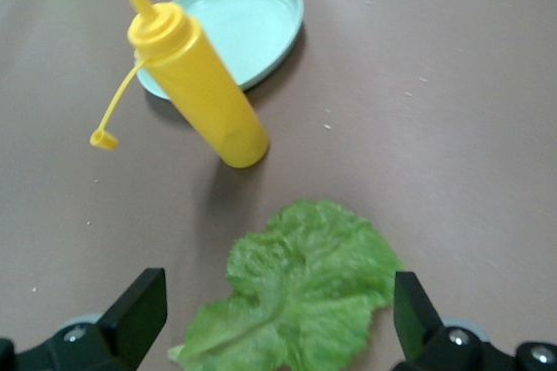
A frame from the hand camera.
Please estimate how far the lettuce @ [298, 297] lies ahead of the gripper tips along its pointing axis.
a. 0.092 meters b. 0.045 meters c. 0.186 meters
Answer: a
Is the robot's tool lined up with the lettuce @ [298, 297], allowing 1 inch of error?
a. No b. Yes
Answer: a
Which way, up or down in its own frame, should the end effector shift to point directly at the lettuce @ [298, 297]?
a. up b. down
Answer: b
